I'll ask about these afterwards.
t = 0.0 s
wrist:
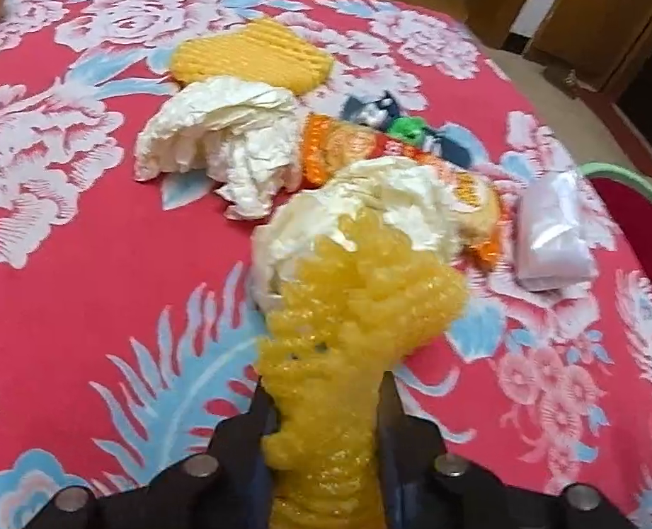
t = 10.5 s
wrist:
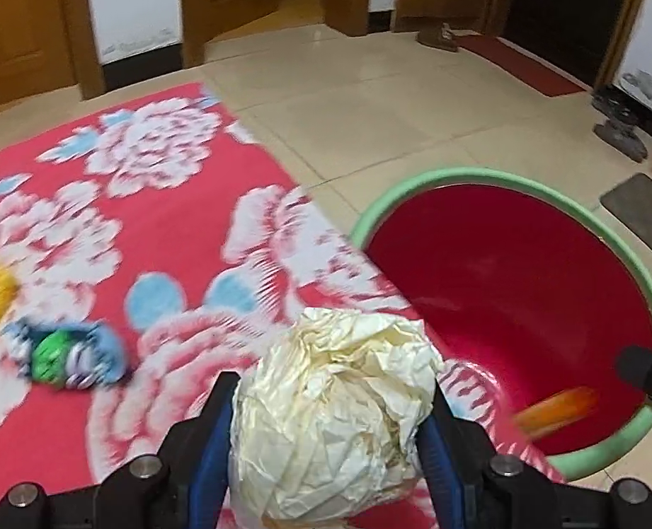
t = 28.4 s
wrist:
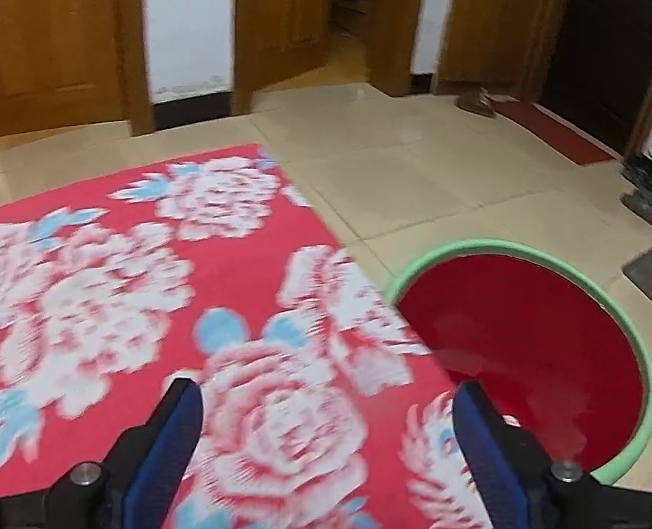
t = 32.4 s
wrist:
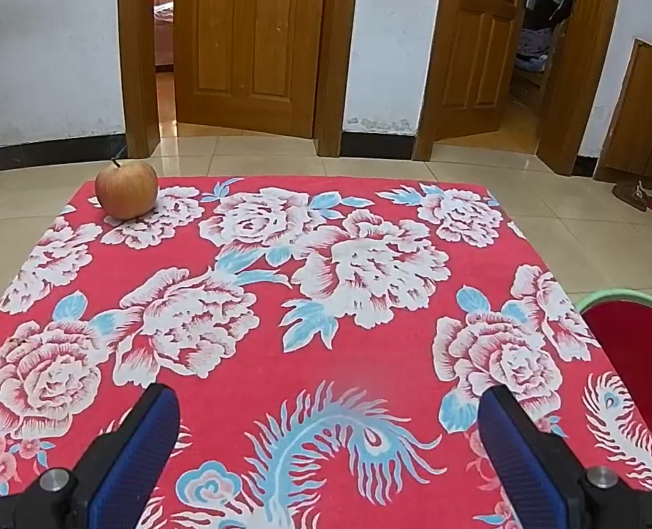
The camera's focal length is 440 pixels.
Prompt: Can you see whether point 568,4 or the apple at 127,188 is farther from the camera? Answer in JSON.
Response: {"value": "point 568,4"}

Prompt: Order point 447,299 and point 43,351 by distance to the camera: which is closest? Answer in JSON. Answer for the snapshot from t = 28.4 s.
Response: {"value": "point 43,351"}

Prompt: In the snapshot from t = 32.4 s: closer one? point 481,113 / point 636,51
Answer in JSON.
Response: {"value": "point 636,51"}

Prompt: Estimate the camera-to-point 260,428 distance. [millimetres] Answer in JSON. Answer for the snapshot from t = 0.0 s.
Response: {"value_mm": 92}

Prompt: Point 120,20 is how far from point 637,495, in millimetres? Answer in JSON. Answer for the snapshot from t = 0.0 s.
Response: {"value_mm": 409}

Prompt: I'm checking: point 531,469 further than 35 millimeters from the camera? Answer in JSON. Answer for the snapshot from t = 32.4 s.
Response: {"value": true}

